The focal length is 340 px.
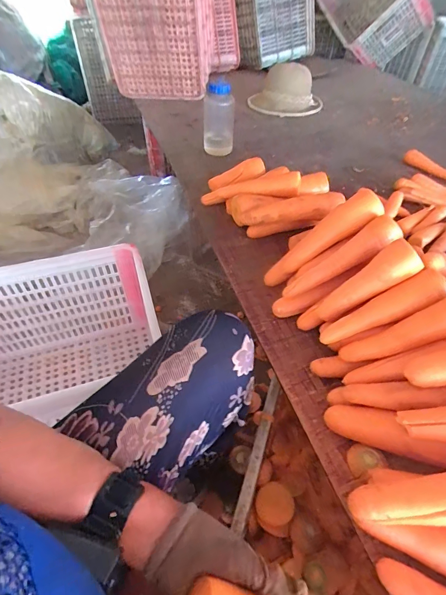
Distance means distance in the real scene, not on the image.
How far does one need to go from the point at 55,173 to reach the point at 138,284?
2.316 feet

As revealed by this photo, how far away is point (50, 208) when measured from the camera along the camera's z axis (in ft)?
3.999

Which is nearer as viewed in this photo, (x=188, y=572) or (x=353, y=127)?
(x=188, y=572)

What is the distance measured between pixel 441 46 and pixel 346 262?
1.941 metres

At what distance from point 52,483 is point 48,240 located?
3.496 feet

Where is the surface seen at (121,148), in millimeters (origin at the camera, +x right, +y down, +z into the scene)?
(-492, -717, 1633)

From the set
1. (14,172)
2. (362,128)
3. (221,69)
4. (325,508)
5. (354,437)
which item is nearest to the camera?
(354,437)

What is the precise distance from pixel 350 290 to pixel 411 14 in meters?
1.591

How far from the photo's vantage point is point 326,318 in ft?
1.640

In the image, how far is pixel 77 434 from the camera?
371mm

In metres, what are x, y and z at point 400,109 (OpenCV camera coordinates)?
(0.607, -0.641, 1.154)

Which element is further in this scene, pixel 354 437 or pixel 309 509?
pixel 309 509

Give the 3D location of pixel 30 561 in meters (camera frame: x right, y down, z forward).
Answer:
(-0.133, 0.183, 0.234)

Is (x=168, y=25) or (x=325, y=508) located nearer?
(x=325, y=508)

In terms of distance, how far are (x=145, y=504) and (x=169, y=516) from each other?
0.083 ft

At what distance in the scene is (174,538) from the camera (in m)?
0.311

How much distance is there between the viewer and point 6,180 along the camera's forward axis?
118.3cm

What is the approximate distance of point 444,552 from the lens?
1.074 feet

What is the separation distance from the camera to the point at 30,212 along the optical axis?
3.898ft

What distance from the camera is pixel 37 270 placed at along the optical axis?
73.0cm

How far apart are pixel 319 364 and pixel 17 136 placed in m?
1.326

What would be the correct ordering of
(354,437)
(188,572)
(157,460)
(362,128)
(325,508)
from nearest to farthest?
(188,572)
(157,460)
(354,437)
(325,508)
(362,128)

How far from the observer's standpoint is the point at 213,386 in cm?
40.8
